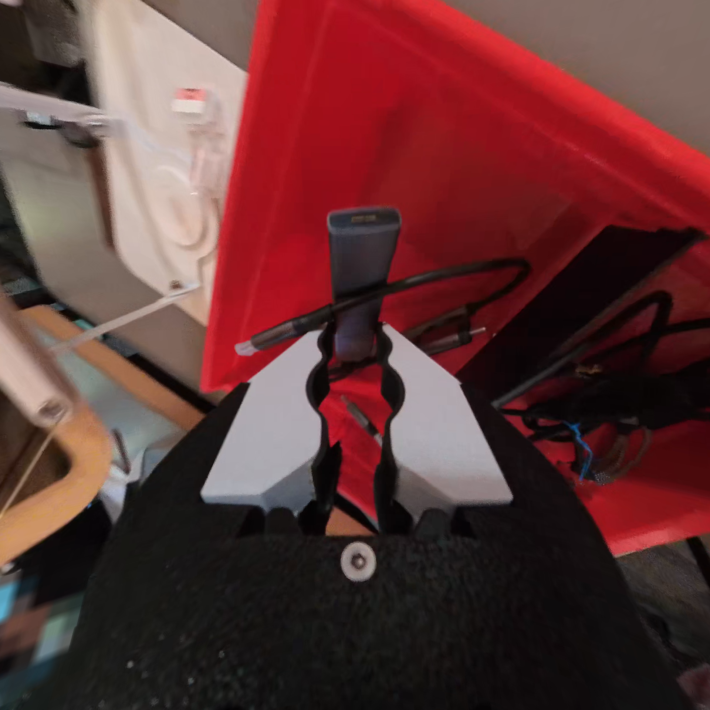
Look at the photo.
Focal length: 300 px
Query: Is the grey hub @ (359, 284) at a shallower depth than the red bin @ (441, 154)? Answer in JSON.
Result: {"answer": true}
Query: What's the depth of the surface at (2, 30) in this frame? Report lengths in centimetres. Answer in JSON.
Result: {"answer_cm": 25.3}
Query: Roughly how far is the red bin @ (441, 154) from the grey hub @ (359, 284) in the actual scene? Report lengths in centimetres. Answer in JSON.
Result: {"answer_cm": 11.1}
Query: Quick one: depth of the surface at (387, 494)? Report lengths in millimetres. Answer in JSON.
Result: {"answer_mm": 163}
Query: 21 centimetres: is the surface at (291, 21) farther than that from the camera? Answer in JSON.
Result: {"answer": false}
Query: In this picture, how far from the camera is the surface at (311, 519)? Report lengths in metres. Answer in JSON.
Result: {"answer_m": 0.148}
